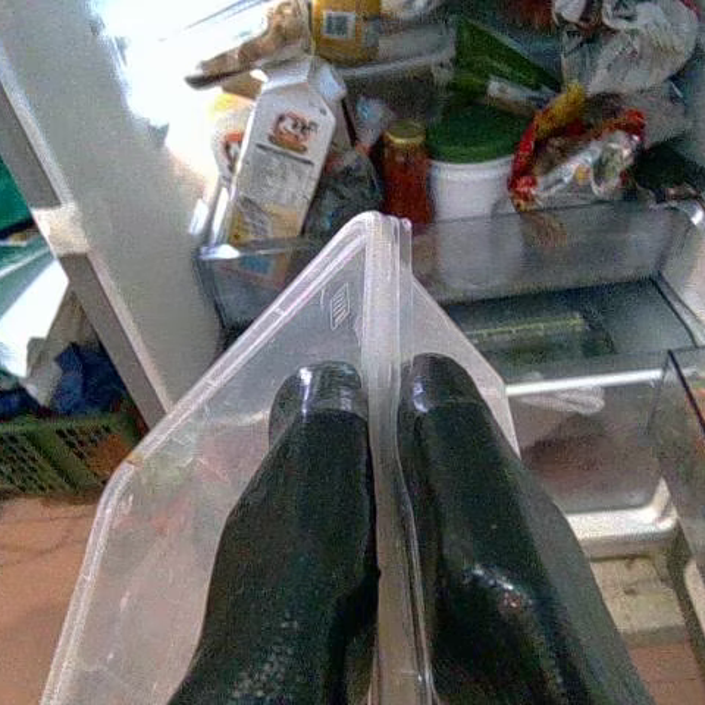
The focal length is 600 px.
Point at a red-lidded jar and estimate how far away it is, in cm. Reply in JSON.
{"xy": [407, 168], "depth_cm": 53.0}
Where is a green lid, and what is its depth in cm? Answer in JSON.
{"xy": [470, 135], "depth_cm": 53.0}
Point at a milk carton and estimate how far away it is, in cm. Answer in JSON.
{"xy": [275, 156], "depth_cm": 51.6}
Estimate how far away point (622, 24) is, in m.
0.47
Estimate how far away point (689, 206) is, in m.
0.50
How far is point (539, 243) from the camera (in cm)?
57.1
